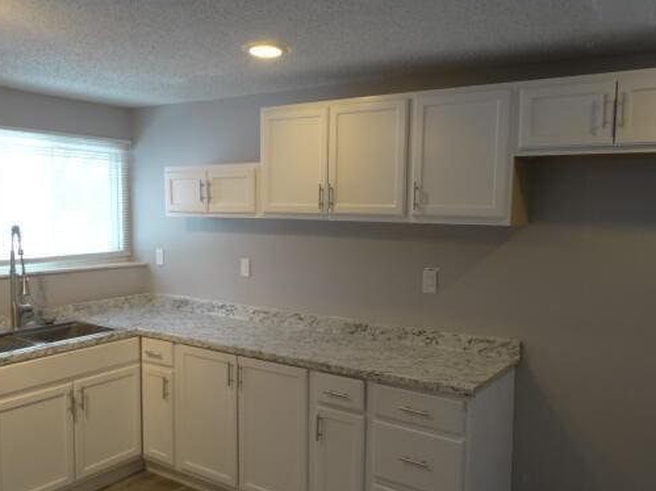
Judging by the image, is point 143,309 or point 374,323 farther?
point 143,309

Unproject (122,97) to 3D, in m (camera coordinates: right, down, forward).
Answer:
(-1.32, -0.95, 3.79)

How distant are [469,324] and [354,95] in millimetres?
1378

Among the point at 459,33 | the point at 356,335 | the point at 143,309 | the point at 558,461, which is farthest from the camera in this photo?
the point at 143,309

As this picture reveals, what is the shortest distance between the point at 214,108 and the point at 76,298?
1541mm

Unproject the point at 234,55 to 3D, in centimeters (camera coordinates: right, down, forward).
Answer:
(-42, -86, 269)

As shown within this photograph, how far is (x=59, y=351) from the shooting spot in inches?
118

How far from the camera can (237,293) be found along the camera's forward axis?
149 inches

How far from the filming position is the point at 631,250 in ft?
8.38

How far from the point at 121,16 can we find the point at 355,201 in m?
1.33

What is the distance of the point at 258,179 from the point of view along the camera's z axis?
3354 millimetres

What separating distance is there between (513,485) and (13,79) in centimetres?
340

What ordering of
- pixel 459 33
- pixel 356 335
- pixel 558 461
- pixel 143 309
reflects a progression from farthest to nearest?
pixel 143 309 > pixel 356 335 > pixel 558 461 > pixel 459 33

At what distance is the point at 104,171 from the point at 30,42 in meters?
1.71

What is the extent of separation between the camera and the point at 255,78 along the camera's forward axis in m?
3.16

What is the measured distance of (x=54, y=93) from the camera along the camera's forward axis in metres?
3.66

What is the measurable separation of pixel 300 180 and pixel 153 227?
5.19ft

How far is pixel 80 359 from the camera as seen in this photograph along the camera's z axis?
10.2ft

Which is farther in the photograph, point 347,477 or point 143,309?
point 143,309

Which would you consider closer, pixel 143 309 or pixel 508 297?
pixel 508 297

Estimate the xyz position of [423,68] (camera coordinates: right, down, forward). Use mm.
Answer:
(466, -860, 2898)

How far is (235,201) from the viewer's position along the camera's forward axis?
3.45 meters

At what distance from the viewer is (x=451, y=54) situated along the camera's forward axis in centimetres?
262
